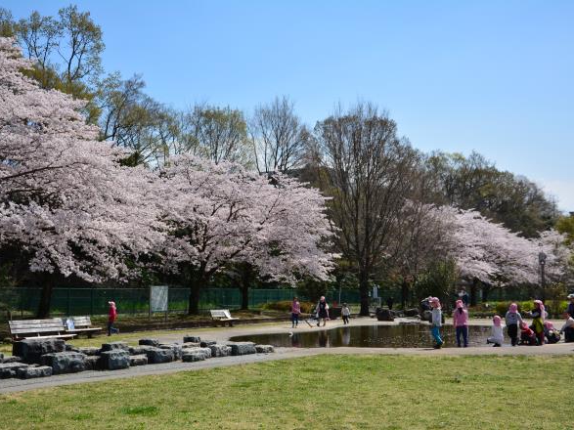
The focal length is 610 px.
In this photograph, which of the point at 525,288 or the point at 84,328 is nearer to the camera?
the point at 84,328

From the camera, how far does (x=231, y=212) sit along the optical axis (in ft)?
118

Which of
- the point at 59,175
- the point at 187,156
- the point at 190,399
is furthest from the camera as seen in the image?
the point at 187,156

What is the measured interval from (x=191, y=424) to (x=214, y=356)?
798cm

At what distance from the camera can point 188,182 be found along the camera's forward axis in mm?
36473

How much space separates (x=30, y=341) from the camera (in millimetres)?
14270

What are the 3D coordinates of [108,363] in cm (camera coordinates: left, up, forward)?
(400, -331, 1369)

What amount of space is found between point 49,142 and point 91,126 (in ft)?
15.6

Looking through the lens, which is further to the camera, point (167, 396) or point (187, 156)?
point (187, 156)

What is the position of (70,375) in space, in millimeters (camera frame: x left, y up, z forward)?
(4534, -3375, 12863)

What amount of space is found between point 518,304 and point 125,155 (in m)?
30.5

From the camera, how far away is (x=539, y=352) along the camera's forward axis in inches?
666

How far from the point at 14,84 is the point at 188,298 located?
18784 mm

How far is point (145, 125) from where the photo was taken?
50634 millimetres

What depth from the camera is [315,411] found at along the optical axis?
916 centimetres

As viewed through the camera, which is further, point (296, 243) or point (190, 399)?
point (296, 243)

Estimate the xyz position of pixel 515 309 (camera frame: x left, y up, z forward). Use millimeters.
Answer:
(-7432, -3065, 19900)

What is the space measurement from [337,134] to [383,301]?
2651cm

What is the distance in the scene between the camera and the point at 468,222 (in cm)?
6136

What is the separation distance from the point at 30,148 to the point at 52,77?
1690 centimetres

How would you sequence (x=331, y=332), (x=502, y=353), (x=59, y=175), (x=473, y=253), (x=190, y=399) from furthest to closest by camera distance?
(x=473, y=253) > (x=331, y=332) > (x=59, y=175) > (x=502, y=353) > (x=190, y=399)

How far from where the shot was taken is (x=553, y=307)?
38674 millimetres

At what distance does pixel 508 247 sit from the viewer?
62.1 metres
